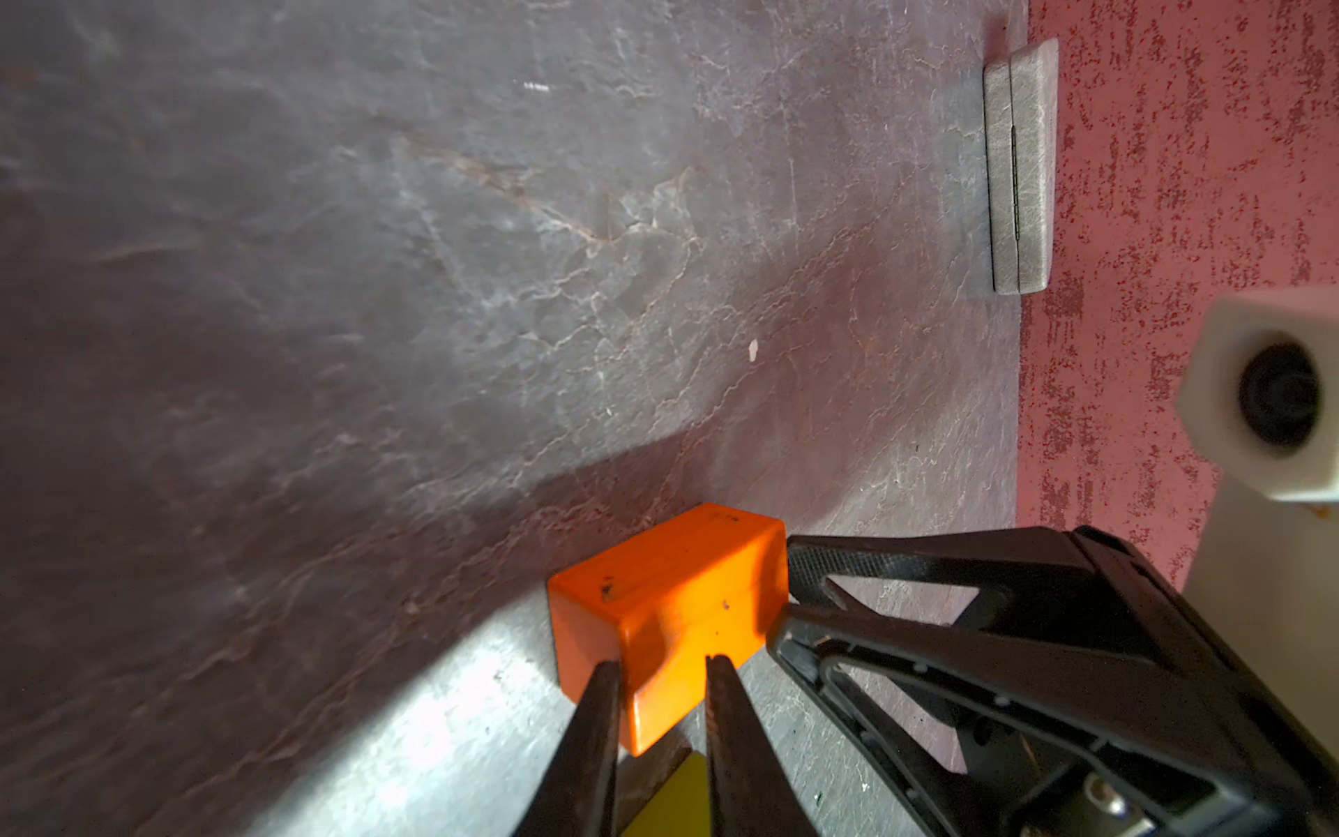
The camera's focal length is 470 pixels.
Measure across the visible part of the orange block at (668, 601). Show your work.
True size: about 6.6 cm
Edge pixels: (565, 693), (765, 516)
Apparent size = sqrt((765 - 565)^2 + (693 - 516)^2) = 267 px
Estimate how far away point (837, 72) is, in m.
0.20
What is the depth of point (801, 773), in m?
0.21
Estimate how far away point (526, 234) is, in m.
0.11
